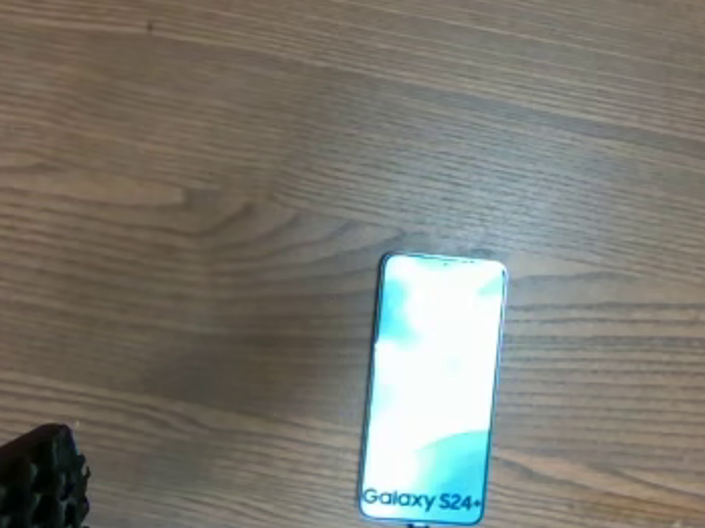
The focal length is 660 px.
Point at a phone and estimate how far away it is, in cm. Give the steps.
Pixel: (440, 300)
Edge pixels: (418, 522), (445, 258)
Span in the image = √((445 − 418)² + (522 − 258)²) = 265 px
Physical span ≈ 15.6 cm
Distance = focal length × physical span ÷ span in the image = 660 × 15.6 ÷ 265 = 38.9 cm
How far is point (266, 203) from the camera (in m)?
0.39
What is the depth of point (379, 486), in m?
0.39
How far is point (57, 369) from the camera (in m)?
0.38
